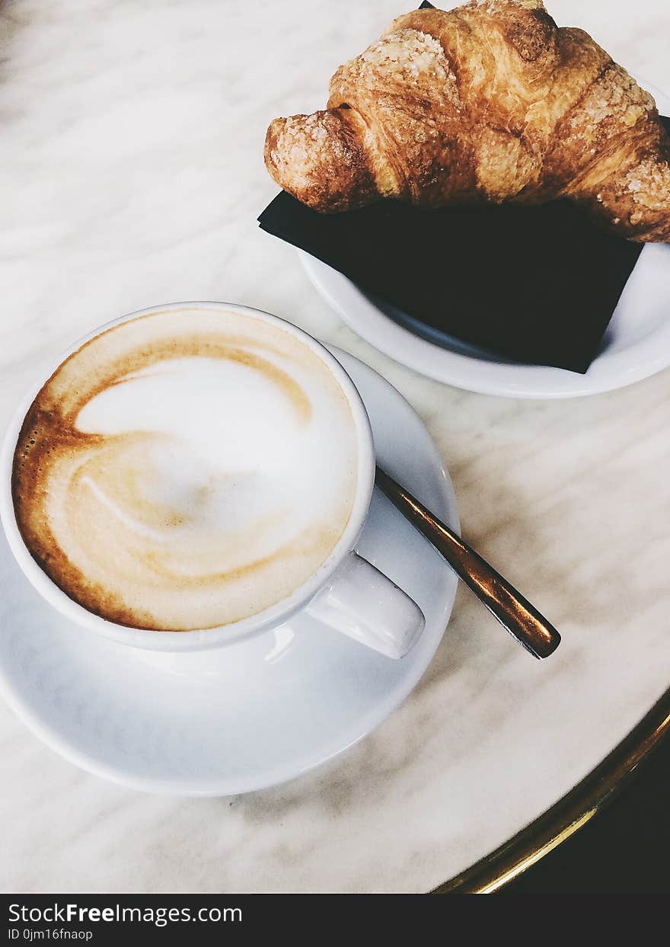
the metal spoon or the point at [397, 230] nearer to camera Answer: the metal spoon
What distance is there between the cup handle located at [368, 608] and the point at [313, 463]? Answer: 4.2 centimetres
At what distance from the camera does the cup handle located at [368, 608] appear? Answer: 23.9 centimetres
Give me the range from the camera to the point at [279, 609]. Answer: 23.4 centimetres
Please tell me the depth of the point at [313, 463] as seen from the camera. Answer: 25.4 centimetres
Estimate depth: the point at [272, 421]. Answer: 26.0 centimetres
